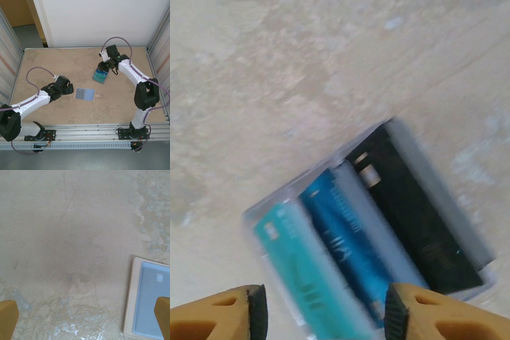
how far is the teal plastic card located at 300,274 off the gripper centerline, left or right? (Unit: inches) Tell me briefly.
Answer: 0.6 in to the left or so.
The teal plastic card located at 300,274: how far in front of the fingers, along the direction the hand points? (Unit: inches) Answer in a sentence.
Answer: That'd be 3.4 in.
